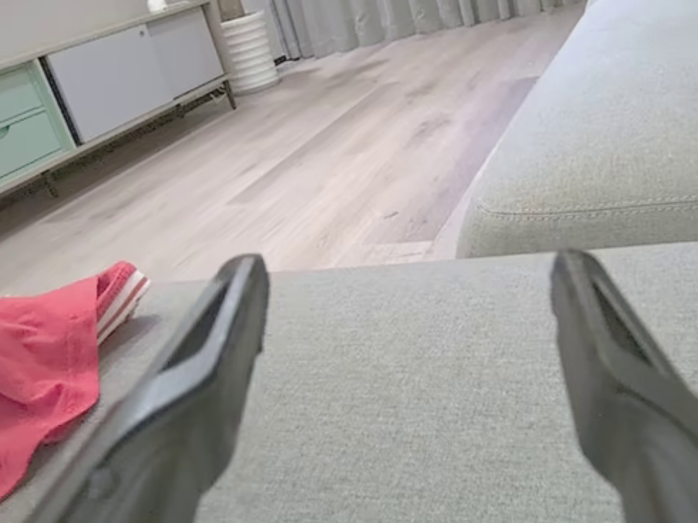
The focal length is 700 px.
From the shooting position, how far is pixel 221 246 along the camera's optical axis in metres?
1.683

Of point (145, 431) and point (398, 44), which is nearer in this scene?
point (145, 431)

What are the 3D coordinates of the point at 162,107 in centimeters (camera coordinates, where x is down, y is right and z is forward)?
(-61.3, -73.4, 280.0)

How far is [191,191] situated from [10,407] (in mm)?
1833

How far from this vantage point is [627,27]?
3.150ft

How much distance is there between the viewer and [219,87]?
3361 millimetres

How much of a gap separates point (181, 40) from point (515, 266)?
108.25 inches

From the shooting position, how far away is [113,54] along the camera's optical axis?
2575 millimetres

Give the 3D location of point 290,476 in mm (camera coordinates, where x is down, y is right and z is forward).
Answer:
(89, -24, 298)

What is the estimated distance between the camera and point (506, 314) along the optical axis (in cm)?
36.5

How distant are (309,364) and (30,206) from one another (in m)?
2.465

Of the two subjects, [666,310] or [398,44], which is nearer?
[666,310]

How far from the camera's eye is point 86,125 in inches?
96.90

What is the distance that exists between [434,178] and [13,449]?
1415 mm

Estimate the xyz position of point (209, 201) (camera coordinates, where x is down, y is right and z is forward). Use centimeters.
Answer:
(-17.4, -39.5, 202.7)

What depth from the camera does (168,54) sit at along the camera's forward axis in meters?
2.823

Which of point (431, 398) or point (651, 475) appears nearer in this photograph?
point (651, 475)

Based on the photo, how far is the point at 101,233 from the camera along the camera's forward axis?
6.729 ft

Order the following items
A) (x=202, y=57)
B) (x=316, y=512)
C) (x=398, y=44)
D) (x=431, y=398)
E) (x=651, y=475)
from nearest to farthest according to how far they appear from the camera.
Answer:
1. (x=651, y=475)
2. (x=316, y=512)
3. (x=431, y=398)
4. (x=202, y=57)
5. (x=398, y=44)

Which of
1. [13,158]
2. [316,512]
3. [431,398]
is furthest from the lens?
[13,158]

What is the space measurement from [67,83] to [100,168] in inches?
20.33

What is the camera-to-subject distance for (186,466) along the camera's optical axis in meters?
0.081

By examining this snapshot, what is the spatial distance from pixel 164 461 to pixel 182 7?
3094 millimetres
